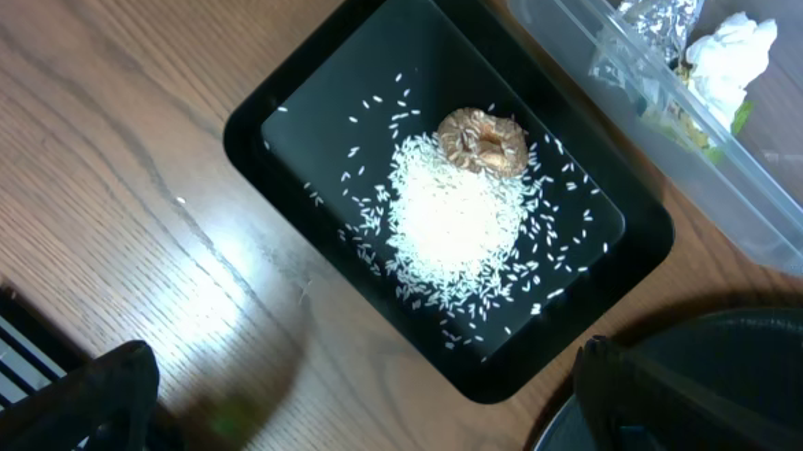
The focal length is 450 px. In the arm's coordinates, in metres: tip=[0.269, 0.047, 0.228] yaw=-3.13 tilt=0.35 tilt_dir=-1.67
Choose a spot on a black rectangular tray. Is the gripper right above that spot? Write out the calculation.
Black rectangular tray: at (339, 95)
Going straight down, the gripper lands at: (352, 217)
Offset right in the picture ≈ -0.011 m
Offset up in the picture ≈ 0.088 m
Picture right, in the arm's axes = (cos(yaw), sin(yaw)) = (cos(-3.13), sin(-3.13)) = (-1.000, -0.012)
Picture up, in the arm's axes = (-sin(yaw), cos(yaw)) = (0.012, -1.000)
Move = offset right * picture right + offset up * picture up = -0.011 * (-1.000, -0.012) + 0.088 * (0.012, -1.000) = (0.012, -0.088) m
Target = tip + move = (0.269, 0.047) + (0.012, -0.088) = (0.281, -0.041) m
Distance to move = sqrt(0.012^2 + (-0.088)^2) = 0.089 m
Lined up (within 0.02 m)? 0.089 >= 0.02, so no
